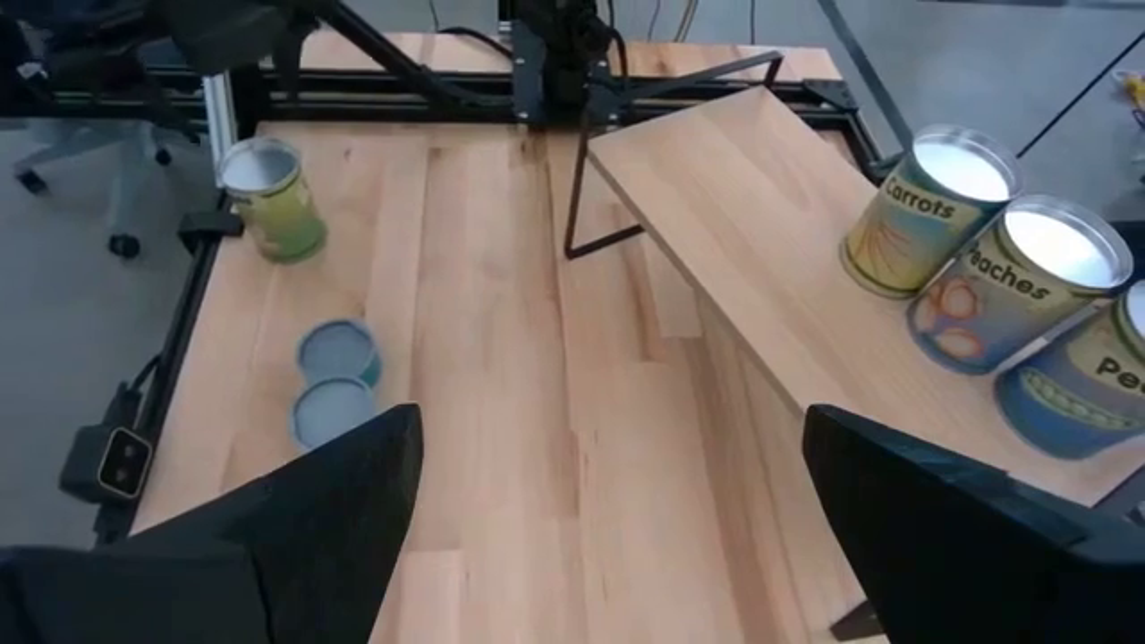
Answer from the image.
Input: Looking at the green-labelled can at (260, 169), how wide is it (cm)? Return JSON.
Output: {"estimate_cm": 6.3}
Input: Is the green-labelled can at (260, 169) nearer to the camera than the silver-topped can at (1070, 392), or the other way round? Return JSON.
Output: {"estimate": "silver-topped can"}
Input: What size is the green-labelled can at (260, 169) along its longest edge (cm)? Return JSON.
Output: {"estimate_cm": 11.5}
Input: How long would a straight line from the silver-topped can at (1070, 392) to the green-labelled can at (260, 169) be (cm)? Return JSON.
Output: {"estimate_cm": 60.9}
